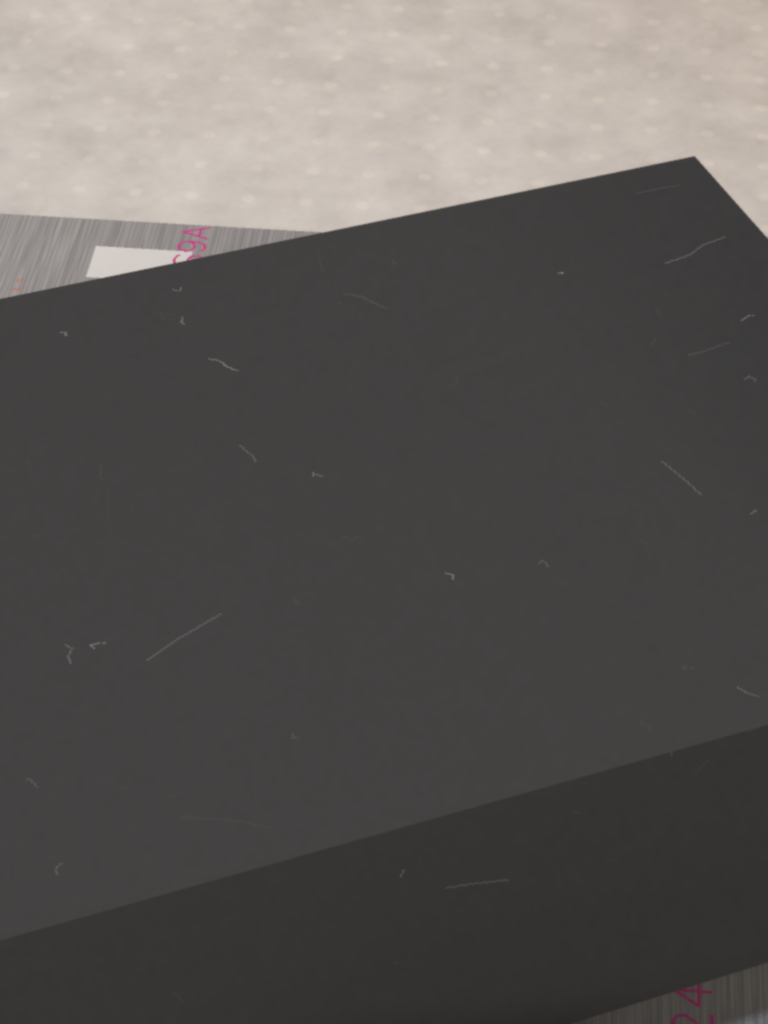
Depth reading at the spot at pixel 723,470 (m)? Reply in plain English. The distance between the lens and the spot at pixel 723,470 is 0.531 m.
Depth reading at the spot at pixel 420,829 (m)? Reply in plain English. The distance between the lens and the spot at pixel 420,829 is 0.453 m.
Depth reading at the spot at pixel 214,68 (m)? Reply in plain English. The distance between the lens and the spot at pixel 214,68 is 2.365 m.
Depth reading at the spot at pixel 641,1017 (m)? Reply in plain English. The distance between the lens and the spot at pixel 641,1017 is 0.515 m.
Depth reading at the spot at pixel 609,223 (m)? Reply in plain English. The distance between the lens and the spot at pixel 609,223 is 0.605 m.
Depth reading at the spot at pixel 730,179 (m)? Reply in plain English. The distance between the lens and the spot at pixel 730,179 is 2.218 m.
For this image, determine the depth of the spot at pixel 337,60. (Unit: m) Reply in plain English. From the lens, the spot at pixel 337,60 is about 2.379 m away.
